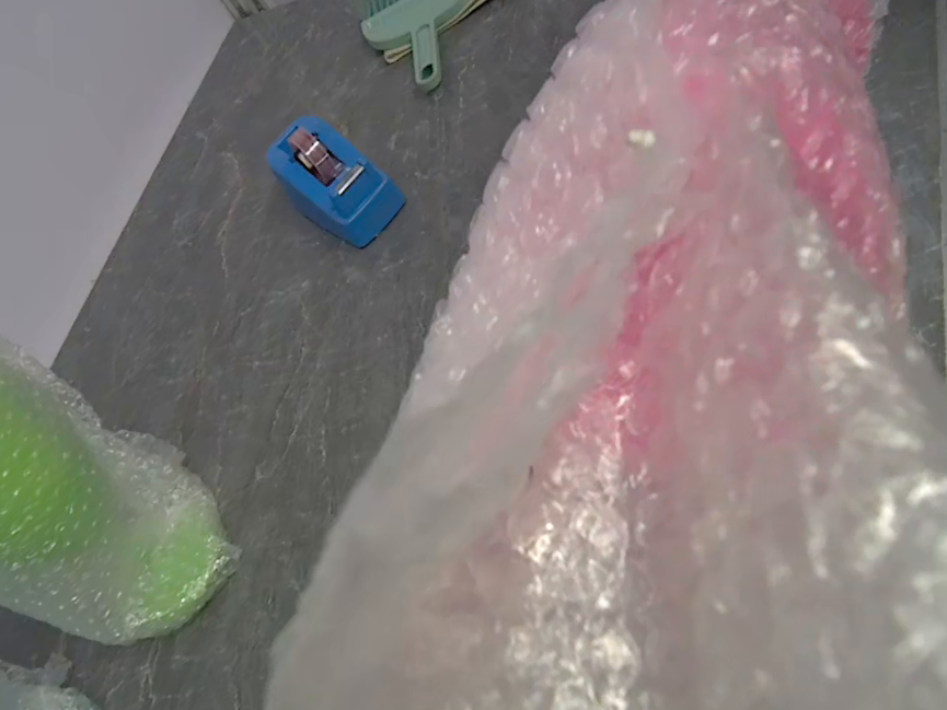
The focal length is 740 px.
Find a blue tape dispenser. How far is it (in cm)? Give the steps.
Location: (349, 196)
Edge pixels: (304, 214), (359, 153)
Size in the image = sqrt((359 - 304)^2 + (214 - 153)^2) = 82 px
Actual size: about 5.9 cm
Depth = focal length * actual size / size in the image = 740 * 5.9 / 82 = 53.2 cm
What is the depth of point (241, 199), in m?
0.667
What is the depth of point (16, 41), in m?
0.690
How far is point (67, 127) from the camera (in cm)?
72.8
